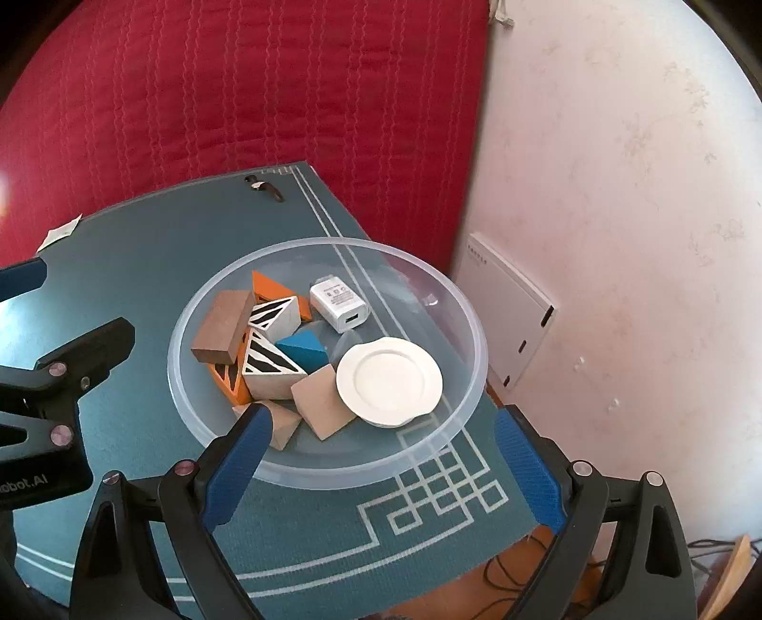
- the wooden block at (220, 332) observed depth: 7 inches.
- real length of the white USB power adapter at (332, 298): 2 inches.
